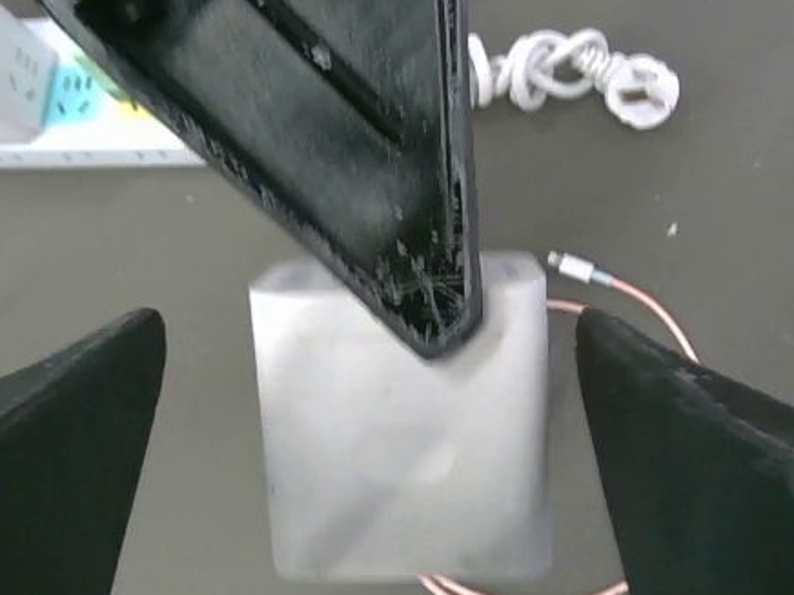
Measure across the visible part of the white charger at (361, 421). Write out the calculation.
True span ≈ 5.1 cm
Opposite edges: (262, 425), (544, 414)
Span in the image = sqrt((544 - 262)^2 + (425 - 414)^2) = 282 px
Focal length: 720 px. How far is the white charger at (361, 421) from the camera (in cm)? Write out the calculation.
Distance from the camera = focal length * true span / span in the image = 720 * 5.1 / 282 = 13.0 cm
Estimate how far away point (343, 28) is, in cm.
11.2
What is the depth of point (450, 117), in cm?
11.1
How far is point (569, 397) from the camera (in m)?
0.312
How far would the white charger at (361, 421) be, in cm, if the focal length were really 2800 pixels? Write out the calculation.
Distance from the camera = focal length * true span / span in the image = 2800 * 5.1 / 282 = 50.6 cm
